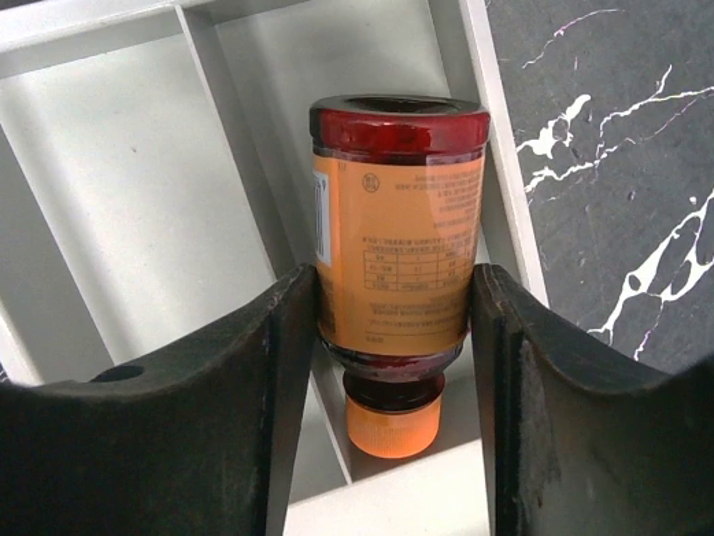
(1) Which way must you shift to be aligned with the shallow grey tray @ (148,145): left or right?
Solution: From the hand's current position, the shallow grey tray @ (148,145) is to the left.
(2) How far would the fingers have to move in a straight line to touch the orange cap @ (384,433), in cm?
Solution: The distance from the fingertips to the orange cap @ (384,433) is 4.4 centimeters.
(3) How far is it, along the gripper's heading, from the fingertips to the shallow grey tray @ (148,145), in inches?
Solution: Along the gripper's pointing direction, the shallow grey tray @ (148,145) lies ahead of the fingertips by 1.4 inches.
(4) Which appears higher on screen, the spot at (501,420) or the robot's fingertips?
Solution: The robot's fingertips are higher in the photo.
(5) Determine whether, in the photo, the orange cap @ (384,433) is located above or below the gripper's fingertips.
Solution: The orange cap @ (384,433) appears below the gripper's fingertips in the photo.
